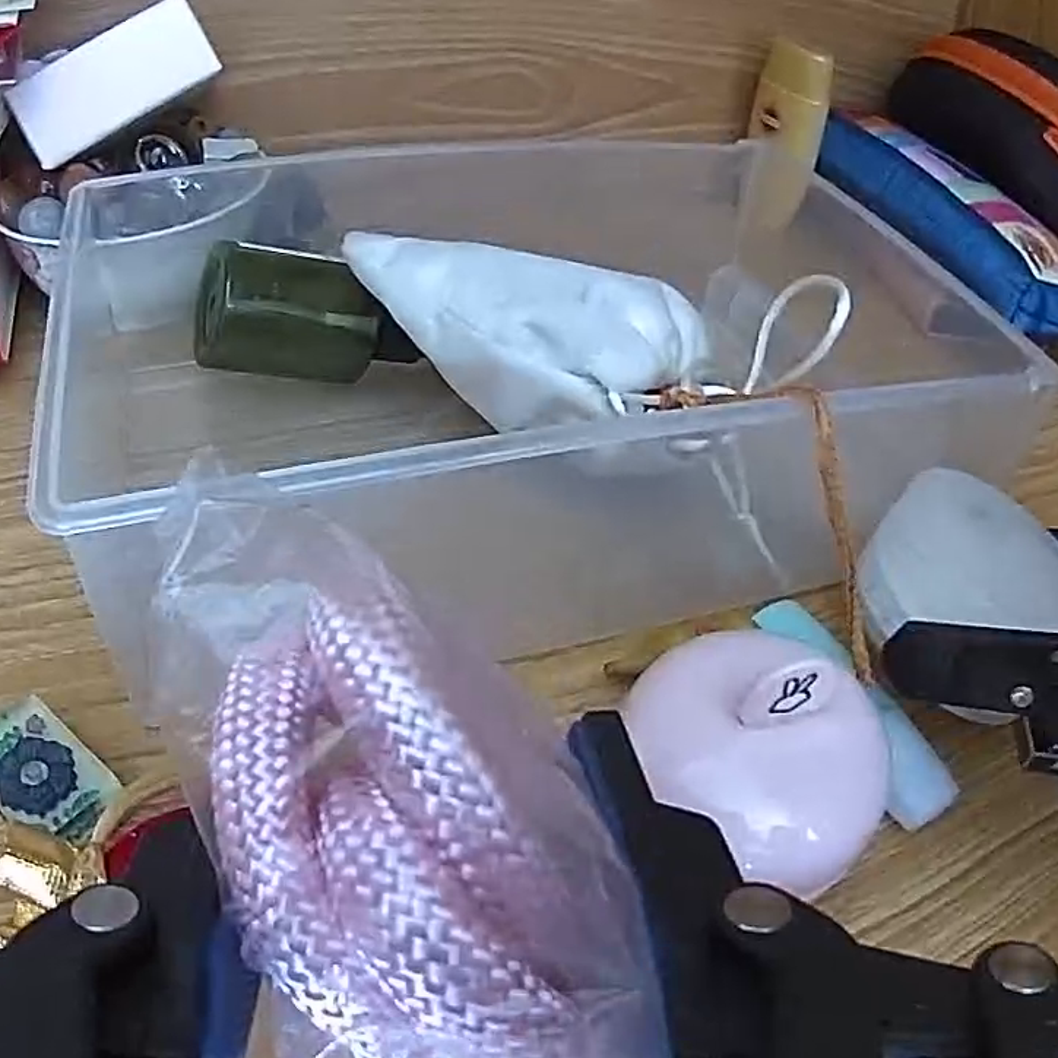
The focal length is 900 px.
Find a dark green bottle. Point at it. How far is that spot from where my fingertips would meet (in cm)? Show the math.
Where the fingertips would meet: at (433, 748), depth ≈ 13.1 cm
Dark green bottle: at (276, 309), depth ≈ 26.3 cm
Ahead = object depth − fingertip depth = 26.3 − 13.1 = 13.2 cm
Right of the fingertips ≈ -4.7 cm
Down from the fingertips ≈ -9.6 cm
Total distance = √(ahead² + right² + down²) = √(13.2² + (-4.7)² + (-9.6)²) = 17.0 cm
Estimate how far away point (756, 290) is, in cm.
33.5
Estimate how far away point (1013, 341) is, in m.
0.215
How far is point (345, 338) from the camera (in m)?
0.273
